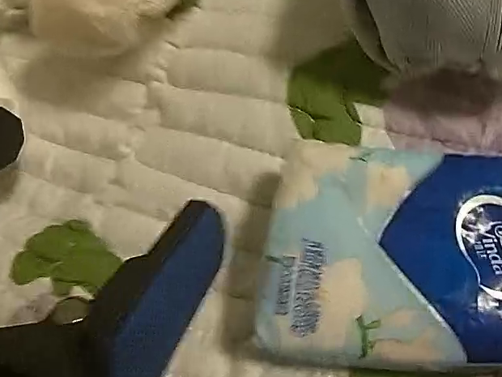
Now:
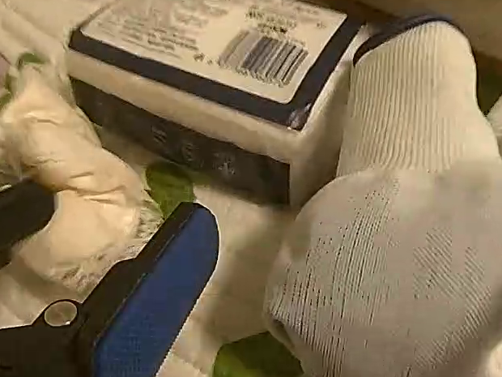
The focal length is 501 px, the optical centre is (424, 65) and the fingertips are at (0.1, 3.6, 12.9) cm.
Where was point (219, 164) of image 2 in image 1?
out of view
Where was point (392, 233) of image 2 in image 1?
out of view
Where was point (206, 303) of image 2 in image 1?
[269, 35]
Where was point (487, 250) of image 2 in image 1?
out of view
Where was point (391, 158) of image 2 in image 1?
out of view
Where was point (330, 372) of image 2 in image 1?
[422, 12]
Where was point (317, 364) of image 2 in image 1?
[407, 5]
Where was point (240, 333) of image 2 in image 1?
[313, 50]
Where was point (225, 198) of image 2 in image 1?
out of view
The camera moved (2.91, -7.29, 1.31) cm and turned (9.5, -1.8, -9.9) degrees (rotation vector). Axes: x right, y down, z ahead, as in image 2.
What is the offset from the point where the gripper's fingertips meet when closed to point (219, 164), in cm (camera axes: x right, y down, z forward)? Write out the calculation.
In image 1: out of view, so can't triangulate
Estimated depth ≈ 17.5 cm
Right of the camera ≈ -7.7 cm
Down from the camera ≈ 3.7 cm
From the fingertips = (right, down, depth) − fingertips = (-7.7, 3.7, 17.5) − (0.1, 3.6, 12.9) = (-7.8, 0.1, 4.6) cm
Is that point where the fingertips would close? no
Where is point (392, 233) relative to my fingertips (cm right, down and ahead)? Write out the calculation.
In image 1: out of view, so can't triangulate
Estimated depth ≈ 12.4 cm
Right of the camera = (x − centre x) × depth / focal length = (392 − 424) × 12.4 / 501 = -0.8 cm
Down from the camera = (y − centre y) × depth / focal length = (233 − 65) × 12.4 / 501 = 4.2 cm
From the fingertips = (right, down, depth) − fingertips = (-0.8, 4.2, 12.4) − (0.1, 3.6, 12.9) = (-0.9, 0.6, -0.5) cm
Is that point where the fingertips would close? yes
